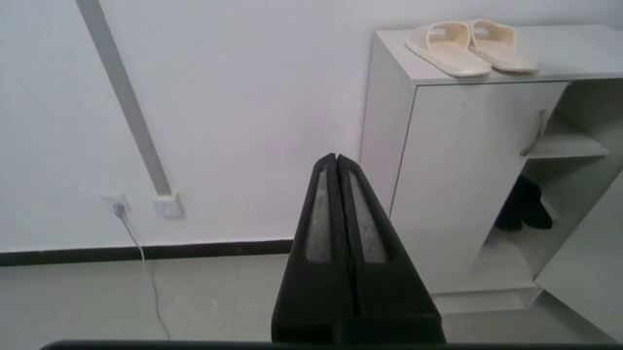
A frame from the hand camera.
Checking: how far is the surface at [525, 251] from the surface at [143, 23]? roughly 101.3 centimetres
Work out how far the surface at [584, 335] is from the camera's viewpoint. roughly 82.5 centimetres
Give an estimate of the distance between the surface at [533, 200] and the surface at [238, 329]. roughly 78.7 centimetres
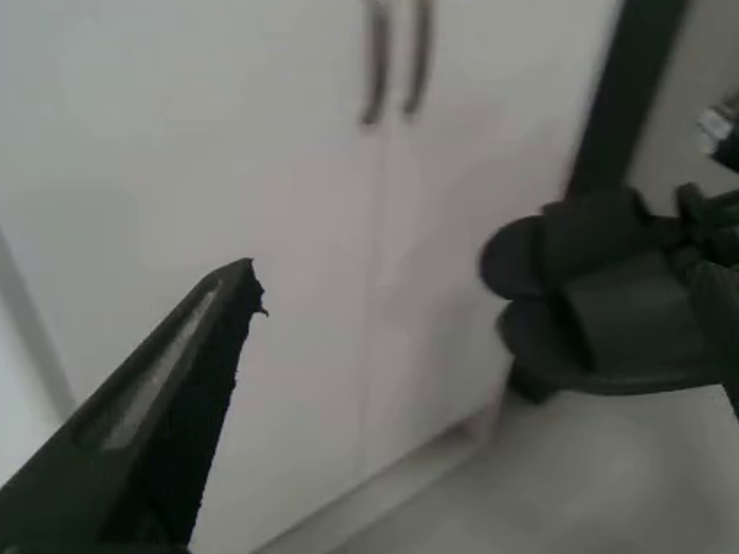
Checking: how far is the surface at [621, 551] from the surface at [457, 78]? roughly 68.9 centimetres
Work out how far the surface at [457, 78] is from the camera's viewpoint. roughly 35.3 centimetres
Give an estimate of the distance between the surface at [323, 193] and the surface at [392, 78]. roughly 7.4 centimetres
